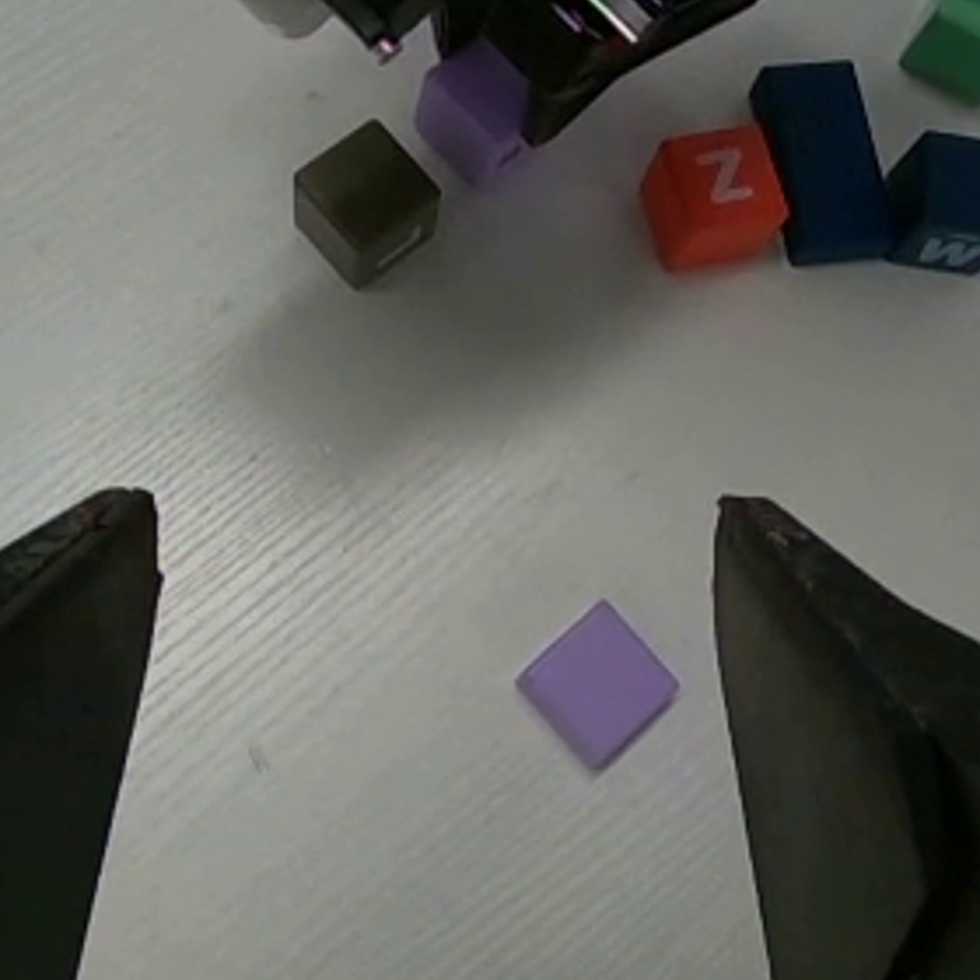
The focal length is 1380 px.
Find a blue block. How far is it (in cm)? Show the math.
Pixel: (810, 113)
Opposite edges: (799, 64), (847, 261)
Apparent span = √((847 − 799)² + (261 − 64)²) = 203 px
True span ≈ 6.2 cm
Depth = focal length × true span ÷ apparent span = 1380 × 6.2 ÷ 203 = 42.1 cm
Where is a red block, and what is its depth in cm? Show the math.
Pixel: (719, 208)
Opposite edges: (647, 218), (777, 178)
Apparent span = √((777 − 647)² + (218 − 178)²) = 136 px
True span ≈ 3.8 cm
Depth = focal length × true span ÷ apparent span = 1380 × 3.8 ÷ 136 = 38.6 cm
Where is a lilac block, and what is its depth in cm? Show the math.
Pixel: (600, 687)
Opposite edges: (553, 729), (645, 647)
Apparent span = √((645 − 553)² + (729 − 647)²) = 123 px
True span ≈ 3.1 cm
Depth = focal length × true span ÷ apparent span = 1380 × 3.1 ÷ 123 = 34.8 cm
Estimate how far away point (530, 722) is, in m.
0.356
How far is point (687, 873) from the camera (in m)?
0.349
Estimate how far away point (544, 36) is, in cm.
26.7
